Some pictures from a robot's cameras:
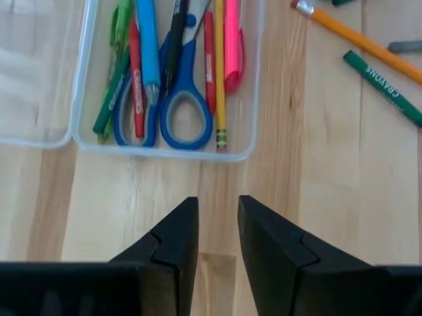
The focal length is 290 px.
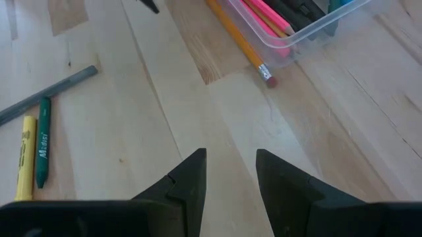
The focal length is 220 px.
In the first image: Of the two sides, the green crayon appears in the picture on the right.
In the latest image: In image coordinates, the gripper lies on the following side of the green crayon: right.
